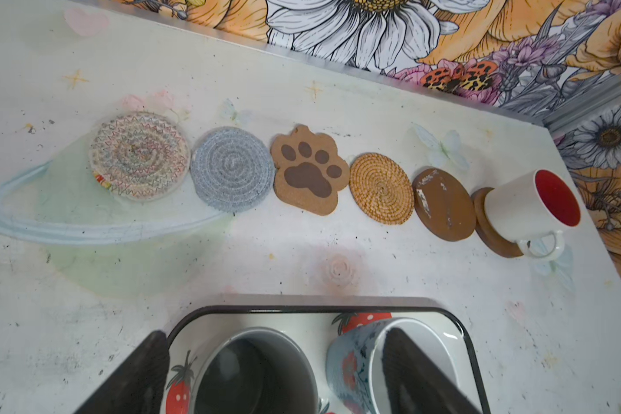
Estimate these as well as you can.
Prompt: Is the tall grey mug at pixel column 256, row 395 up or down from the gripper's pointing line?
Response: down

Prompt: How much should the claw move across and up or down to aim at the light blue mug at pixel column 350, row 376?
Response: right: 5.9 centimetres / down: 14.6 centimetres

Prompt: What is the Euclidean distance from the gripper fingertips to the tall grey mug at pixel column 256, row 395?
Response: 22.1 centimetres

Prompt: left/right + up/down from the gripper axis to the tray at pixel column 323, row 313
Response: right: 5.2 centimetres / down: 17.2 centimetres

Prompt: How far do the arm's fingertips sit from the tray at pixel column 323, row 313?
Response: 24.1 centimetres

